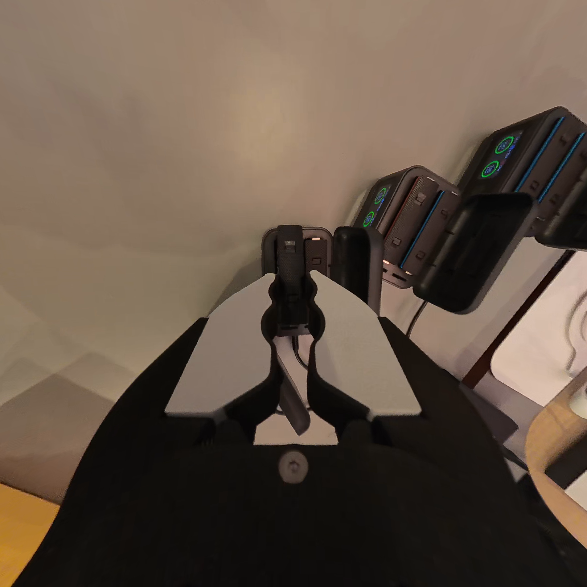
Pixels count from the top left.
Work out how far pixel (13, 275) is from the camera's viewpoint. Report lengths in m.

0.192

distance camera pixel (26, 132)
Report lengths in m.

0.170

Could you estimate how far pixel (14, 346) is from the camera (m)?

0.206

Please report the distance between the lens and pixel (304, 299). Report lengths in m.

0.141

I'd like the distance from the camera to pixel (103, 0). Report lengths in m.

0.156

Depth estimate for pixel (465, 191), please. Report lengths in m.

0.199

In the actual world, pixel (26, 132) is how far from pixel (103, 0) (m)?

0.098

